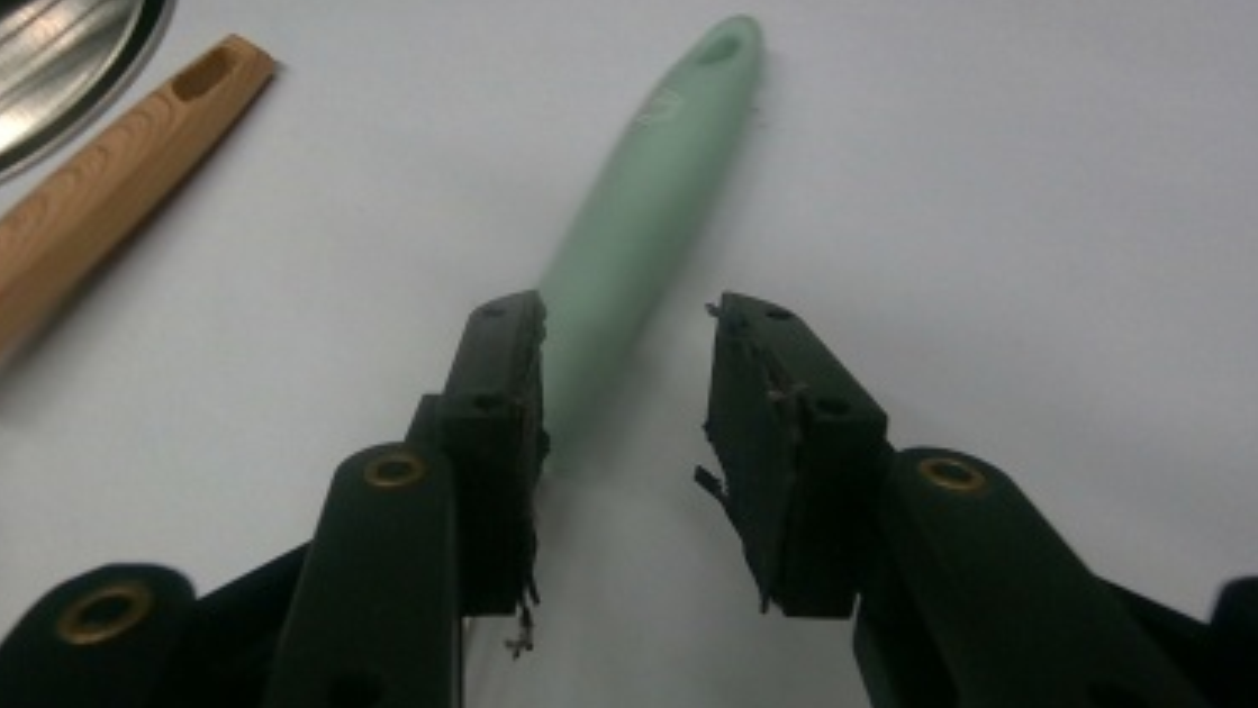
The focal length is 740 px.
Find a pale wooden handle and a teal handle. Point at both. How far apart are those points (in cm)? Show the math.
Pale wooden handle: pixel (21, 264), depth ≈ 16.5 cm
Teal handle: pixel (622, 247), depth ≈ 16.2 cm
Gap in the image plane ≈ 13.6 cm
Depth gap = 16.5 − 16.2 = 0.3 cm
Distance = √(gap in the image plane² + depth gap²) = √(13.6² + 0.3²) = 13.6 cm
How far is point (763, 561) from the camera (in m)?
0.08
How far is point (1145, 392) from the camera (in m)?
0.14
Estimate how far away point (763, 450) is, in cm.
8.1
